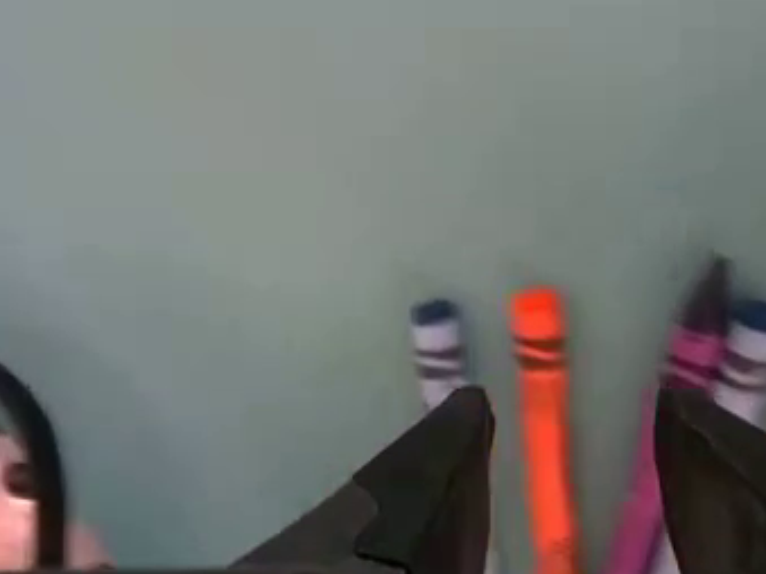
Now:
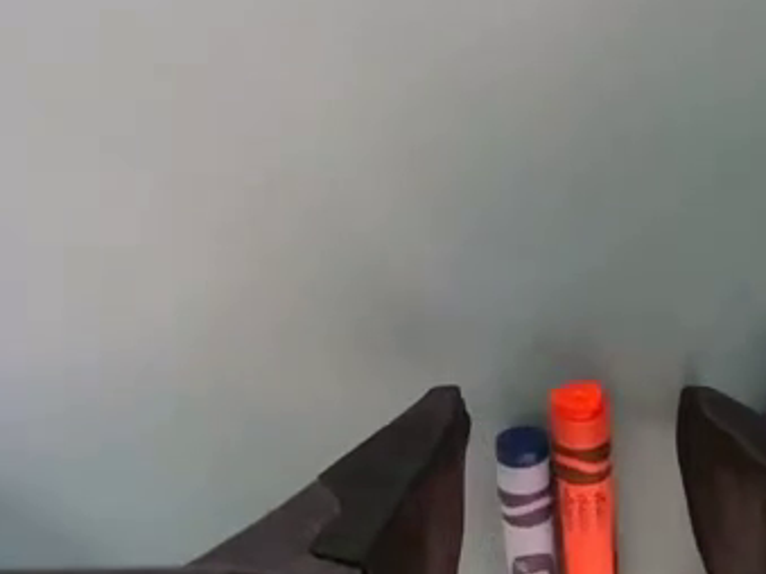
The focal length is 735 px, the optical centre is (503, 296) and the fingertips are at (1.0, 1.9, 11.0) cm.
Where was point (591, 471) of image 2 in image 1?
[545, 359]
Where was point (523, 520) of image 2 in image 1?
[440, 373]
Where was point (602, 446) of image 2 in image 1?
[555, 338]
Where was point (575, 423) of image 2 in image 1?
[530, 318]
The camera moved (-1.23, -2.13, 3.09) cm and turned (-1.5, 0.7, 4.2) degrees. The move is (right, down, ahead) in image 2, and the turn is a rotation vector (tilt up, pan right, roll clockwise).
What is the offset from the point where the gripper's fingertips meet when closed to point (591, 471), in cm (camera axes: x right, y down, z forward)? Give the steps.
Match in image 1: (545, 359)
Lens distortion: small
Without the rotation = (545, 359) rotated by (1.5, -0.7, -4.2) degrees = (540, 337)
Parallax in y = 337 − 471 = -134 px
Pixels from centre = 337 − 296 = 41 px
Depth = (focal length × move down − pixels from centre × move ahead) / parallax = (735 × (-2.13) − 41 × 3.09) / (-134) = (-1565.55 − 126.69) / (-134) = -1692.24 / (-134) = 12.6 cm
Right of the camera = (x − centre x) × depth / focal length = (591 − 503) × 12.6 / 735 = 1.5 cm
Down from the camera = (y − centre y) × depth / focal length = (471 − 296) × 12.6 / 735 = 3.0 cm
Offset = (right, down, depth) − fingertips = (1.5, 3.0, 12.6) − (1.0, 1.9, 11.0) = (0.5, 1.1, 1.6) cm
Would closing now pinch that exact spot? maybe
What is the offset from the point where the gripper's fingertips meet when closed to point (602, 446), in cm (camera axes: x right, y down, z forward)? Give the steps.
Match in image 1: (555, 338)
Lens distortion: small
Without the rotation = (555, 338) rotated by (1.5, -0.7, -4.2) degrees = (548, 315)
Parallax in y = 315 − 446 = -131 px
Pixels from centre = 315 − 296 = 19 px
Depth = (focal length × move down − pixels from centre × move ahead) / parallax = (735 × (-2.13) − 19 × 3.09) / (-131) = (-1565.55 − 58.71) / (-131) = -1624.26 / (-131) = 12.4 cm
Right of the camera = (x − centre x) × depth / focal length = (602 − 503) × 12.4 / 735 = 1.7 cm
Down from the camera = (y − centre y) × depth / focal length = (446 − 296) × 12.4 / 735 = 2.5 cm
Offset = (right, down, depth) − fingertips = (1.7, 2.5, 12.4) − (1.0, 1.9, 11.0) = (0.7, 0.6, 1.4) cm
Would closing now pinch that exact spot? maybe
